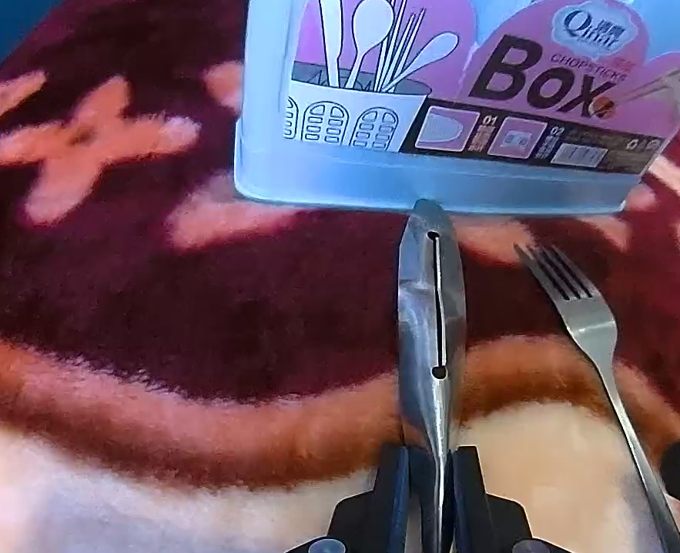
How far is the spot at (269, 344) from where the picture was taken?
5 inches
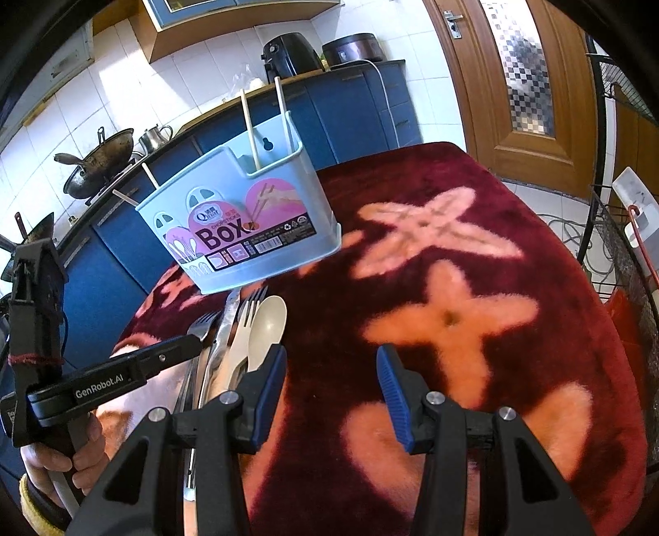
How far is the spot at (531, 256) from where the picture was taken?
6 inches
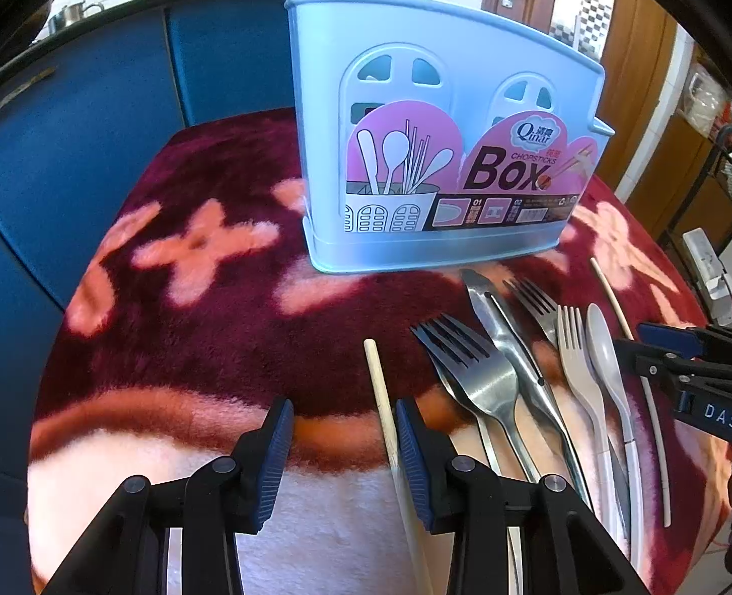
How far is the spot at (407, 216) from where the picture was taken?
6 inches
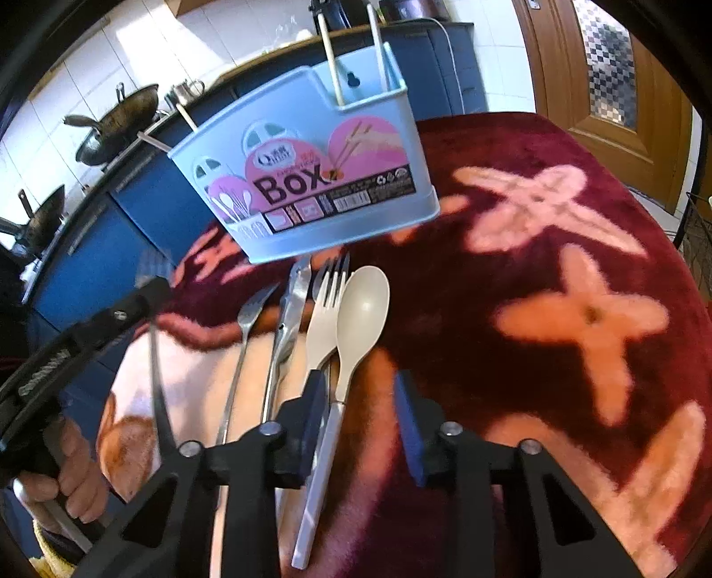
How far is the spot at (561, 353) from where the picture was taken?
4 inches
